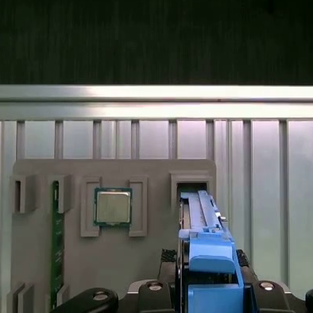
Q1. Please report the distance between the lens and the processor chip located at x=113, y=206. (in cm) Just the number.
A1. 30.6

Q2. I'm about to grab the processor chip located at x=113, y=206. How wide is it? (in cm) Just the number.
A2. 3.6

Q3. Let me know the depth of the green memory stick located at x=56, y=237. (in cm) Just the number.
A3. 29.9

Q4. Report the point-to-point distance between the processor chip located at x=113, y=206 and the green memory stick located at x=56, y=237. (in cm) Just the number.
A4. 6.1

